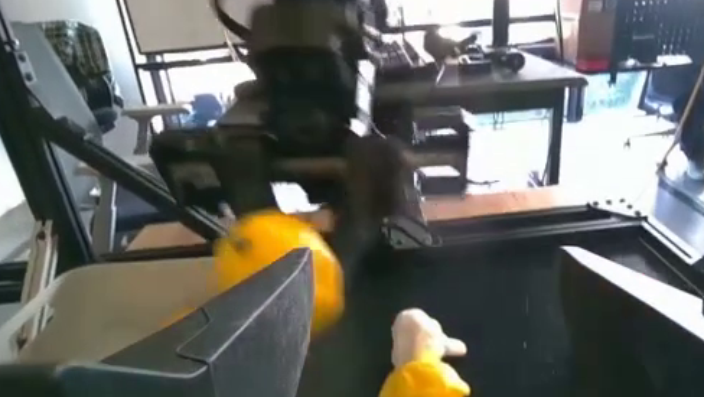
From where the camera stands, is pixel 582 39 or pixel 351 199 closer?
pixel 351 199

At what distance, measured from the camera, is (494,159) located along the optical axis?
3063 millimetres

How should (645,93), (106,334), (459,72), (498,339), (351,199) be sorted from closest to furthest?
1. (351,199)
2. (498,339)
3. (106,334)
4. (459,72)
5. (645,93)

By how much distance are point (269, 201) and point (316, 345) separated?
25.8 centimetres

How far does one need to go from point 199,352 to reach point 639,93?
3666 millimetres

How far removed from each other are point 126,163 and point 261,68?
37.6 cm

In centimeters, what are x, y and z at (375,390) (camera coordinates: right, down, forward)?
(2.2, 17.0, 41.8)

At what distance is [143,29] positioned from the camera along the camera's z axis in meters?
2.962

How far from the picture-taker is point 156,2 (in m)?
2.887

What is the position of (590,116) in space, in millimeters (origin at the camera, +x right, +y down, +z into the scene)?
(1833, -630, 3402)

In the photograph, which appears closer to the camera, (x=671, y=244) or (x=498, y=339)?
(x=498, y=339)

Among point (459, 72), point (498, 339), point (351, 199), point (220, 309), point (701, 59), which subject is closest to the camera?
point (220, 309)

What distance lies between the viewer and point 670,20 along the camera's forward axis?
6.492 feet

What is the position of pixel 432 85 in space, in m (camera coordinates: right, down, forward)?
(0.156, -0.217, 0.888)

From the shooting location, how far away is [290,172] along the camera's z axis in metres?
0.273

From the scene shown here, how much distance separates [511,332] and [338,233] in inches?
11.88

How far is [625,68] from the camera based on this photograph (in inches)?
78.61

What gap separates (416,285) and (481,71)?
1.912 ft

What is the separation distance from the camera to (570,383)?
393 millimetres

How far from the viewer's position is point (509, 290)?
52.0 cm

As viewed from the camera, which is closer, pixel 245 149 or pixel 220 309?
pixel 220 309

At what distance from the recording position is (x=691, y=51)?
2.016 meters

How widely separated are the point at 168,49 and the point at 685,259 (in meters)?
3.107
